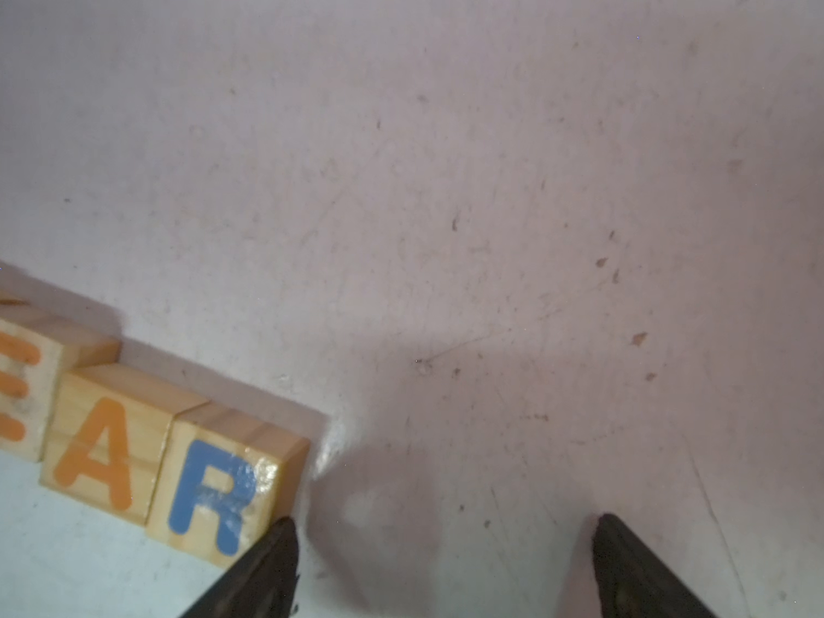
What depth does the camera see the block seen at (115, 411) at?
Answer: 9.3 cm.
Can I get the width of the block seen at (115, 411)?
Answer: Around 3.0 cm, I'd say.
